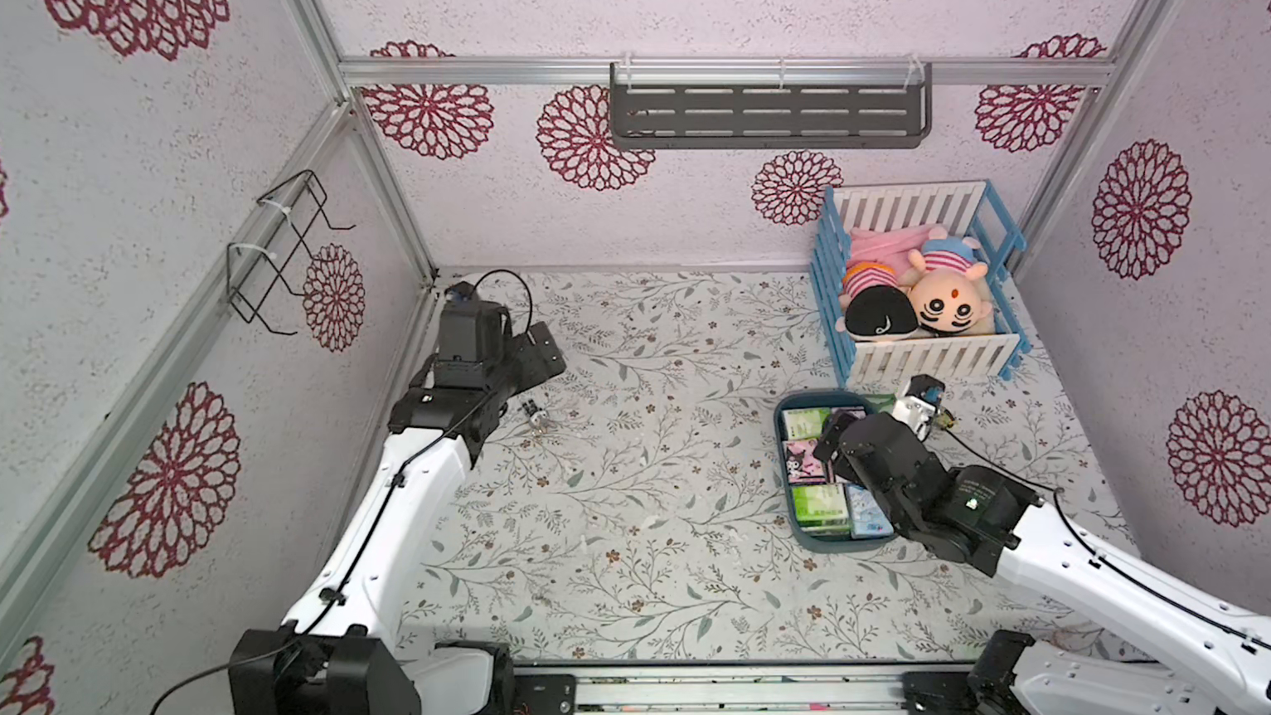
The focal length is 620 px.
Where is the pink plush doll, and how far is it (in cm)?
(875, 308), 103.0 cm
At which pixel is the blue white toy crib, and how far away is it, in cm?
(847, 207), 109.8 cm
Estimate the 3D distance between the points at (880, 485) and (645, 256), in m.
0.787
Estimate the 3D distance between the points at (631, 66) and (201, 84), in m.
0.533
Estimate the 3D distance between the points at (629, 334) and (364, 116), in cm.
56.6
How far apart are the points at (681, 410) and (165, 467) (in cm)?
66.3
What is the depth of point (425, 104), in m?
1.009
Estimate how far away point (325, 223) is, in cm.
89.2
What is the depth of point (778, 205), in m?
1.187
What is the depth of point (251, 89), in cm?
78.8
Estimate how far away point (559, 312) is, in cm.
117.5
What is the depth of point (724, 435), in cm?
100.8
